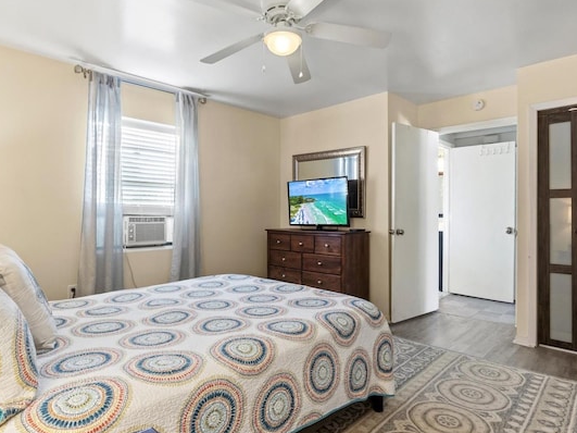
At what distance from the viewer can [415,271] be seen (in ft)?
13.5

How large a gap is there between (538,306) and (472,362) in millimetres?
947

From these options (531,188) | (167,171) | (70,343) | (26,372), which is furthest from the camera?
(167,171)

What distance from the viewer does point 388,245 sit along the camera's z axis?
3.93 m

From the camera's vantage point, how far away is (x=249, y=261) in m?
4.56

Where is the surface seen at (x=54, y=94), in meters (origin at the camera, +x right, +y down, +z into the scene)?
(-1.99, -1.04, 3.05)

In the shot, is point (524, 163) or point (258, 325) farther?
point (524, 163)

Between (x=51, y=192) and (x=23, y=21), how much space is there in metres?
1.28

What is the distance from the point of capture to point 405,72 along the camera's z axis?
11.0 ft

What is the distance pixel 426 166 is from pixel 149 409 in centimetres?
393

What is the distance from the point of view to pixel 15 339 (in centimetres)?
108

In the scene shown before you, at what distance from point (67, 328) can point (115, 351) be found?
49 cm

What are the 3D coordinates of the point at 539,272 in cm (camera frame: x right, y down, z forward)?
(223, 50, 322)

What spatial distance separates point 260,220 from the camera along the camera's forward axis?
4.71 meters

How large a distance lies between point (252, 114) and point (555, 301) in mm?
3752

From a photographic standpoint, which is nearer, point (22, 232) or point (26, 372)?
point (26, 372)

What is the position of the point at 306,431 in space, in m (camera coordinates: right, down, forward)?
(0.10, 1.12, 1.86)

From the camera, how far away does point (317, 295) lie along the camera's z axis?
234cm

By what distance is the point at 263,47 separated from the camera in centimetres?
280

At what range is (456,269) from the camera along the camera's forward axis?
17.4 ft

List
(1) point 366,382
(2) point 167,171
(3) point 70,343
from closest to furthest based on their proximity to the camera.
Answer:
(3) point 70,343
(1) point 366,382
(2) point 167,171

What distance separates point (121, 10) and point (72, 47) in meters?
0.80

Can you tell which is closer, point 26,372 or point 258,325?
point 26,372
